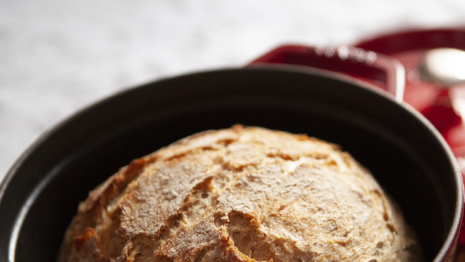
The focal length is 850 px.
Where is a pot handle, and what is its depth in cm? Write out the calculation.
Location: (343, 63)
Edge pixels: (251, 61), (403, 76)
Span in the image = √((403 - 251)² + (76 - 61)²) = 153 px
Actual span ≈ 10.6 cm
Depth = focal length × actual span / span in the image = 850 × 10.6 / 153 = 58.9 cm
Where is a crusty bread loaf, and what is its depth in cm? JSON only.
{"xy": [231, 246], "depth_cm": 44.4}
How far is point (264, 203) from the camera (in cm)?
46.3
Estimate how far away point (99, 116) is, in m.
0.52
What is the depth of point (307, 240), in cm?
45.3
